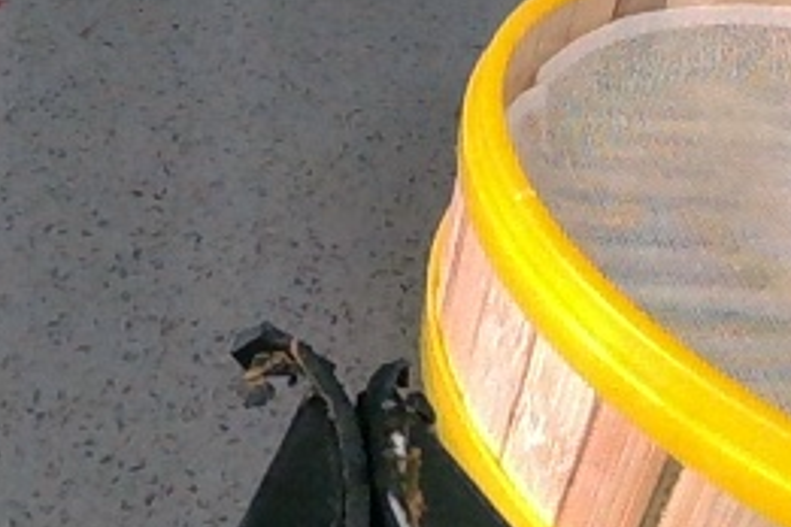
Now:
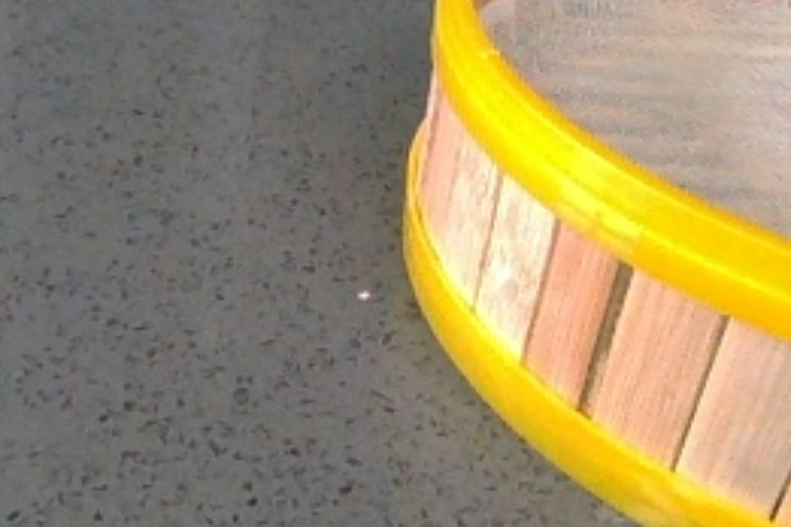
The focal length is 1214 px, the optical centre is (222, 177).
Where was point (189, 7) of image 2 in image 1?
[193, 61]
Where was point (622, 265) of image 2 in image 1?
[671, 459]
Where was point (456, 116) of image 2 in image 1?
[485, 255]
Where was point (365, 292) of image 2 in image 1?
hidden
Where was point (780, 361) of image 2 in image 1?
out of view
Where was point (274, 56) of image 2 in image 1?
[283, 122]
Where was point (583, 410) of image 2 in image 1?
out of view
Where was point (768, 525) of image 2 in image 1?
out of view
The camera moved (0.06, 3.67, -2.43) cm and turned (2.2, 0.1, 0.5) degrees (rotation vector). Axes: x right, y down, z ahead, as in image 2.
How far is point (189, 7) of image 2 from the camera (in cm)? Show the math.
In image 1: (193, 61)
Lens distortion: small
With the camera's turn undone = (193, 61) rotated by (-2.2, -0.1, -0.5) degrees = (190, 108)
Disparity in y = 108 − 7 = 101 px
Pixels from centre = 108 − 177 = -69 px
Depth = (focal length × move down − pixels from centre × move ahead) / disparity = (1214 × 3.67 − (-69) × (-2.43)) / 101 = (4455.38 − 167.67) / 101 = 4287.71 / 101 = 42.5 cm
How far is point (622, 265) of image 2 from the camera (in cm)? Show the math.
In image 1: (671, 459)
Lens distortion: small
With the camera's turn undone = (671, 459) rotated by (-2.2, -0.1, -0.5) degrees = (676, 504)
Disparity in y = 504 − 265 = 239 px
Pixels from centre = 504 − 177 = 327 px
Depth = (focal length × move down − pixels from centre × move ahead) / disparity = (1214 × 3.67 − 327 × (-2.43)) / 239 = (4455.38 − (-794.61)) / 239 = 5249.99 / 239 = 22.0 cm
